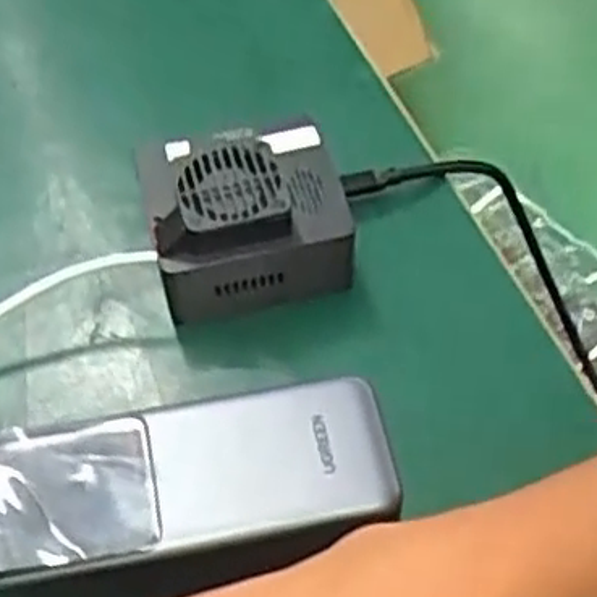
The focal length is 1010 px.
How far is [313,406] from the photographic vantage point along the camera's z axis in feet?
1.05

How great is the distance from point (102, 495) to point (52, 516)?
1.6 cm

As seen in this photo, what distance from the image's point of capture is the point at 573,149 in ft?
4.48

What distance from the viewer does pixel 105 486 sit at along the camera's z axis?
11.93 inches

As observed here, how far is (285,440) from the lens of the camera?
0.32 meters

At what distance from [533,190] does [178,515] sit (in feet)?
3.89

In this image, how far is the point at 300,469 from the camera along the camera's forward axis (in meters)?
0.31

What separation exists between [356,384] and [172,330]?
0.358 feet

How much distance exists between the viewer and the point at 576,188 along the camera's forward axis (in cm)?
144.9

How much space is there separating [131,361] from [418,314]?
0.445 ft

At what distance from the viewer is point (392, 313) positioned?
459 millimetres

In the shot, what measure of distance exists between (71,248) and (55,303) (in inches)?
1.33

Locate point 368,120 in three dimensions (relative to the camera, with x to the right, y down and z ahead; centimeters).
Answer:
(5.0, -12.4, 75.4)

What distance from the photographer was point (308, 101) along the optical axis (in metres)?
0.76

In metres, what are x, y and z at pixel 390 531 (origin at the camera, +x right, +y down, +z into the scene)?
(0.024, 0.061, 0.257)

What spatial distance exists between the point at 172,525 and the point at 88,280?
0.14 m

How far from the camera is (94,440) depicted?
0.32 meters

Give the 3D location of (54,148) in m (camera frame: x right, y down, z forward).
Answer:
(-0.191, -0.114, 0.816)
